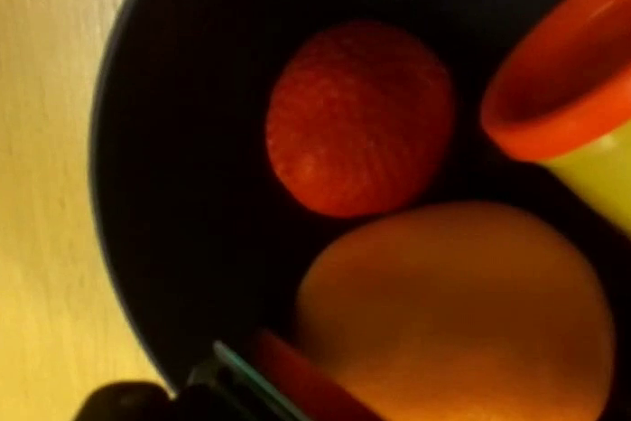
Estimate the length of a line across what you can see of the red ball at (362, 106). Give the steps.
Actual span ≈ 4.5 cm
Opposite edges: (341, 217), (379, 22)
Span in the image = √((379 - 341)² + (217 - 22)²) = 199 px
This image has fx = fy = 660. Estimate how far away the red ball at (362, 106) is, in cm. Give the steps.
Depth = focal length · actual span / span in the image = 660 · 4.5 / 199 = 14.9 cm
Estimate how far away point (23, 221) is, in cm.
23.9
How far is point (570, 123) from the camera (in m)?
0.118
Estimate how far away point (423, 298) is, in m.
0.136
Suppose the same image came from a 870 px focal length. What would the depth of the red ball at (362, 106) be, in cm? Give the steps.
Depth = focal length · actual span / span in the image = 870 · 4.5 / 199 = 19.7 cm
